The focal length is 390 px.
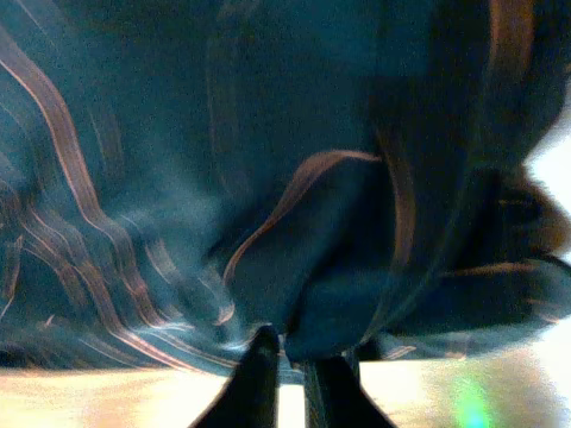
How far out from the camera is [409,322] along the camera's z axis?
10.4cm

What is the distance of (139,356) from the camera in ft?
0.532

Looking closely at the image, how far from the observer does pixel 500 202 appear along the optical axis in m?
0.083

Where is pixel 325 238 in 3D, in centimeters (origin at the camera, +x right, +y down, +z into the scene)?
(1.0, 0.6, 9.9)

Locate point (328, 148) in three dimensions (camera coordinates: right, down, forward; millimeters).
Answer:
(10, -15, 88)

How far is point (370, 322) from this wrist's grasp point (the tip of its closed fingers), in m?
0.025

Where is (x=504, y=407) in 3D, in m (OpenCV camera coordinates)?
(0.069, 0.061, 0.120)

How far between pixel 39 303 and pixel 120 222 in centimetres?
7.4

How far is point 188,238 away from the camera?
116 mm

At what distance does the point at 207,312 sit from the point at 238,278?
0.077 ft

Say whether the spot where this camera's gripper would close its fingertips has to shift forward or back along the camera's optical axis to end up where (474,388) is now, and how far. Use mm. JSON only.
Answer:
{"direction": "forward", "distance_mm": 24}

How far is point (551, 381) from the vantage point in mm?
107

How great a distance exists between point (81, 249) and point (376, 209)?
10.1 cm

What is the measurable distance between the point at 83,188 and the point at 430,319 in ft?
0.349

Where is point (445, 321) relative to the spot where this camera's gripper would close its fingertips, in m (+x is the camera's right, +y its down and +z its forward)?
(0.041, -0.006, 0.005)

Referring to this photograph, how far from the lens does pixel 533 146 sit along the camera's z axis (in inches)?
2.92

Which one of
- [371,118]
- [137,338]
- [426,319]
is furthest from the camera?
[137,338]

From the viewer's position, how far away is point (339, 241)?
0.099 metres

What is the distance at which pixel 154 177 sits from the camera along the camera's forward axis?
0.351ft

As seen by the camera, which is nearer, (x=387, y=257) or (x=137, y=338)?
(x=387, y=257)

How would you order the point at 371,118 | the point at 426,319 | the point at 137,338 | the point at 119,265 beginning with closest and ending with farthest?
the point at 371,118 < the point at 426,319 < the point at 119,265 < the point at 137,338

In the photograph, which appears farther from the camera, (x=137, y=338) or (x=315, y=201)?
(x=137, y=338)

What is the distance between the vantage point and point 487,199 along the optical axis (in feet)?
0.274

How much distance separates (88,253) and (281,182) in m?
0.079

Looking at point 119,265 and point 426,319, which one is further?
point 119,265

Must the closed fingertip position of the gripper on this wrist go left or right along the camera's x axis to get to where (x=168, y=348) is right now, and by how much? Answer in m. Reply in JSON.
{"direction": "left", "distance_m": 0.047}

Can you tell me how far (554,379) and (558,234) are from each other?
51 mm
